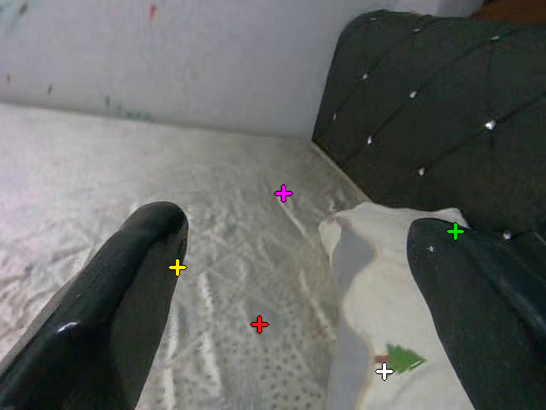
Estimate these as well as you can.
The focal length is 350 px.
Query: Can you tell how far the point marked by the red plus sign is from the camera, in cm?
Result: 57 cm
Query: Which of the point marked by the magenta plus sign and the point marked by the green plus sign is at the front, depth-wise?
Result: The point marked by the green plus sign
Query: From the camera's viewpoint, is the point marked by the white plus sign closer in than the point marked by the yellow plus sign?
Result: No
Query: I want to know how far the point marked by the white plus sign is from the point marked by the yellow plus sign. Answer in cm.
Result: 40 cm
